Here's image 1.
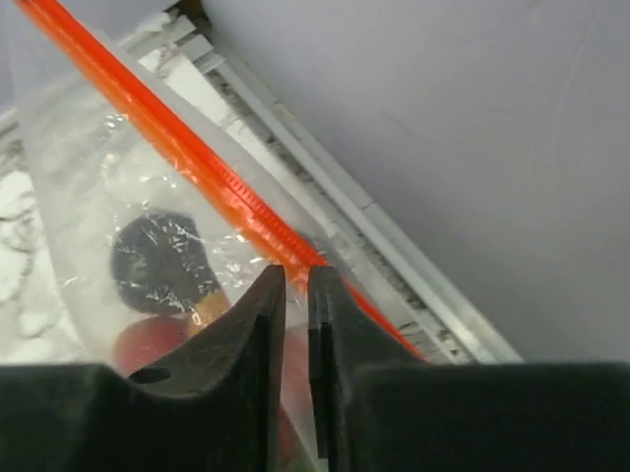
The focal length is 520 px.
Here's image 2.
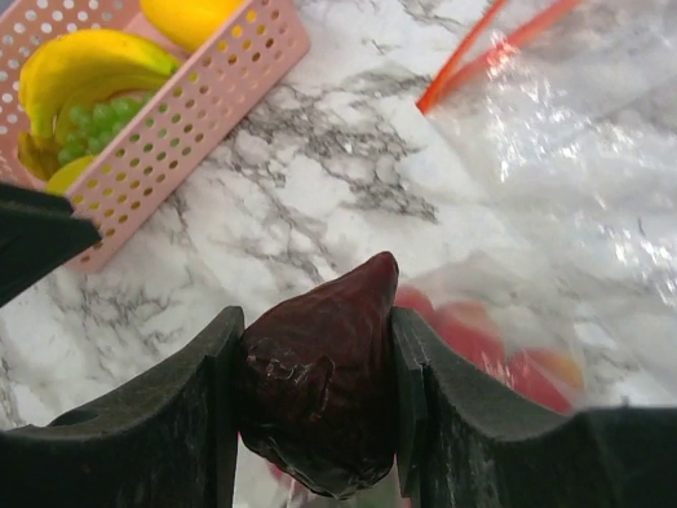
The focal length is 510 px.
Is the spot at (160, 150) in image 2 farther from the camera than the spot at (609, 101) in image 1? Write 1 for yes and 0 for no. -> 1
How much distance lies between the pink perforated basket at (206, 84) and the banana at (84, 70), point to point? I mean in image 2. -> 13.2 centimetres
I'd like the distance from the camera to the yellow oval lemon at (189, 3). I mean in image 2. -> 39.6 centimetres
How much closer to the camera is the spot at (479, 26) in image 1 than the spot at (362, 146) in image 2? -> 20.2 centimetres
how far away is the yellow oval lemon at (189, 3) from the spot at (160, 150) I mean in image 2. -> 12.2 centimetres
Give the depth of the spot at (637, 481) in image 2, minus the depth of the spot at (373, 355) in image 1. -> -4.8 centimetres
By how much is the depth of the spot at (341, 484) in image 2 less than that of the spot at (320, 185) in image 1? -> 25.7 centimetres
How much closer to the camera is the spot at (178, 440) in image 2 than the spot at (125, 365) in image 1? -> 17.2 centimetres
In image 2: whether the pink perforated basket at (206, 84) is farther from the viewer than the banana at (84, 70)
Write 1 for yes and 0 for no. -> 0
